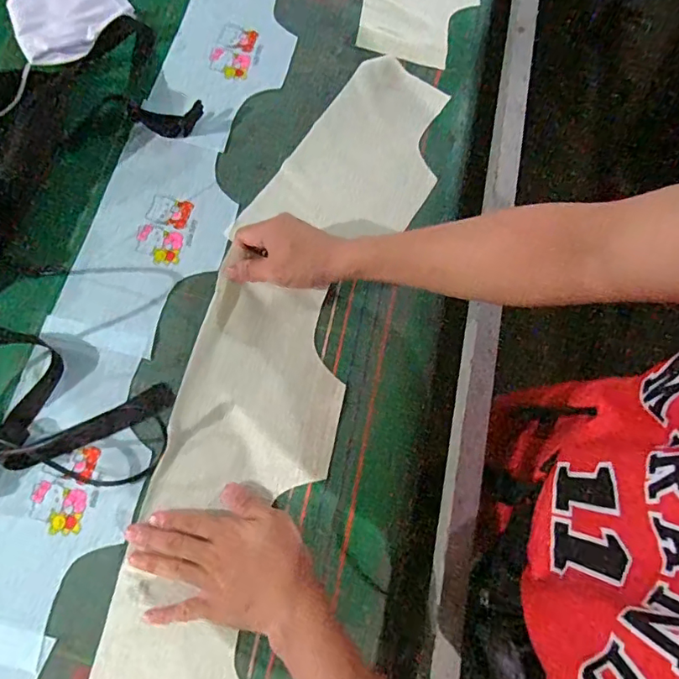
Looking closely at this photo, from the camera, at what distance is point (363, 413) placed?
54.9cm

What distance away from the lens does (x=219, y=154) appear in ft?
1.975

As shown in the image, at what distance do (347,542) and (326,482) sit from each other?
5.9cm

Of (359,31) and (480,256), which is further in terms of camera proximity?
(359,31)

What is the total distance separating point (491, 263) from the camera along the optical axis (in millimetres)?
457

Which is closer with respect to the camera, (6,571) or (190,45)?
(6,571)

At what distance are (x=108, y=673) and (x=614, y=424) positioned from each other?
47.9cm

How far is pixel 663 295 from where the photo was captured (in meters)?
0.378

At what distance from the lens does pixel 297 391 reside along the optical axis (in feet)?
1.783

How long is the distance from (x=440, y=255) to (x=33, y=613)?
0.492m

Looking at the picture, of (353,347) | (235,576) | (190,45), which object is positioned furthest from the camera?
(190,45)

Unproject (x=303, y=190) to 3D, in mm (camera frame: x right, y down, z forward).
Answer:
(-43, -177, 597)

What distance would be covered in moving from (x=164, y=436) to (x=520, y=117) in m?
0.591

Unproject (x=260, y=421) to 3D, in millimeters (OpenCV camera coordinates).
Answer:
(-82, 84, 534)

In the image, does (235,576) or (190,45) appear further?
(190,45)

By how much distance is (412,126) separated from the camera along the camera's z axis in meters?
0.630

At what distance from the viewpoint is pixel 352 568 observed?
49.7 cm

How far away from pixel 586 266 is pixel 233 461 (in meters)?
0.368

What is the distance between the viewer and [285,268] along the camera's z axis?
521 millimetres

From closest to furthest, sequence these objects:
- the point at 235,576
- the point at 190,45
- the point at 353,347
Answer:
1. the point at 235,576
2. the point at 353,347
3. the point at 190,45

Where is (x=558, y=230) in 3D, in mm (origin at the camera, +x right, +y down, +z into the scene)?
(181, -91, 424)

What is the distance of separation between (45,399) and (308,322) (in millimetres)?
280

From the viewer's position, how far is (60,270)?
572 mm
